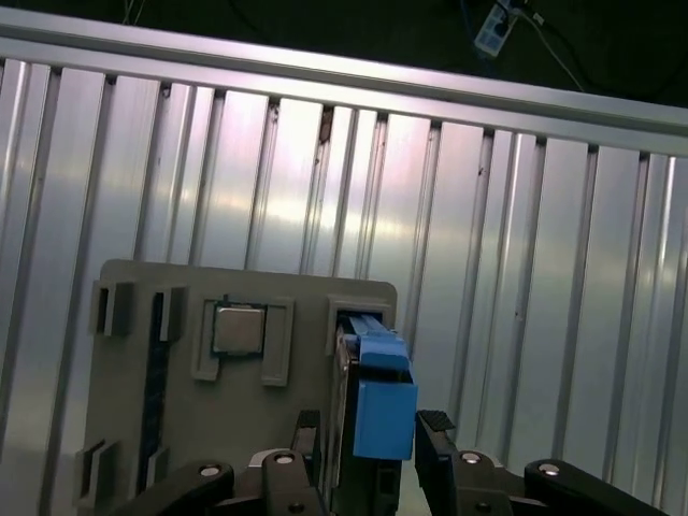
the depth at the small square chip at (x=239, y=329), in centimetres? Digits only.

28.6

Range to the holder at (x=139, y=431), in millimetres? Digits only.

266

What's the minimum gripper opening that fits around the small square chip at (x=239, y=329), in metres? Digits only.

0.033

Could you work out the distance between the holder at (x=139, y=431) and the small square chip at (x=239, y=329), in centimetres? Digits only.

8.8

